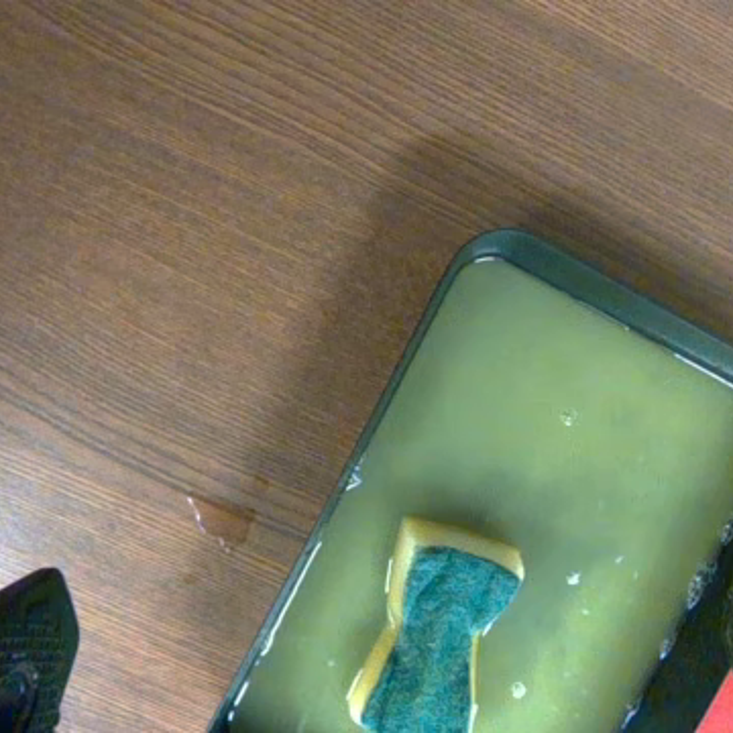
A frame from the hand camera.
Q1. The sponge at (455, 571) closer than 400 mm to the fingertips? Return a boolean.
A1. True

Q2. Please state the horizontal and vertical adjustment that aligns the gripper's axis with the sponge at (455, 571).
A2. 22 mm to the right, 131 mm down

